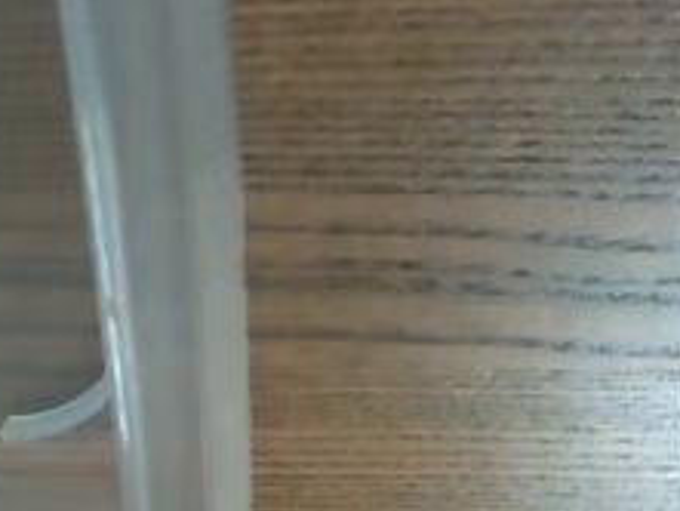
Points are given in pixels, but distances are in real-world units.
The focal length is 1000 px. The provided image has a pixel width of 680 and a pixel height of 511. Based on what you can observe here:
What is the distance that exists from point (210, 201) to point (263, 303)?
0.021 m

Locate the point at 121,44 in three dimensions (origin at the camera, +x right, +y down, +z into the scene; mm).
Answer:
(-32, -31, 147)

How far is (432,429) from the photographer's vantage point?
184 mm

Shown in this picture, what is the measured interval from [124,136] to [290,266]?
0.114 feet

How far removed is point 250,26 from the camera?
0.147 meters

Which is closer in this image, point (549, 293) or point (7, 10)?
point (7, 10)

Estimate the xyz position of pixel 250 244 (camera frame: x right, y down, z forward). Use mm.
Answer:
(-15, -2, 164)

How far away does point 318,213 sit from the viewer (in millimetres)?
162

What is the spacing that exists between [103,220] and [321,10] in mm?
48

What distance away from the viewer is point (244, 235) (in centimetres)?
16.3

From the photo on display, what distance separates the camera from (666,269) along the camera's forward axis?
169 mm

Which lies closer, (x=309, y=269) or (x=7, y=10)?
(x=7, y=10)

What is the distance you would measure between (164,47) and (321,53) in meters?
0.023

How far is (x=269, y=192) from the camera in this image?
0.160 meters

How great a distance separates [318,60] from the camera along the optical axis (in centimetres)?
15.0

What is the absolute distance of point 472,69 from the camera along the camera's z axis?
15.2cm

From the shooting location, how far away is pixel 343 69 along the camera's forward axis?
15.1 cm

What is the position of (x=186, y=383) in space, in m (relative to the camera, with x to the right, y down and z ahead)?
(-0.028, 0.023, 0.176)

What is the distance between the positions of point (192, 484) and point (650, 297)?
0.287 ft

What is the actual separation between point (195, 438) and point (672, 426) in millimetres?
85
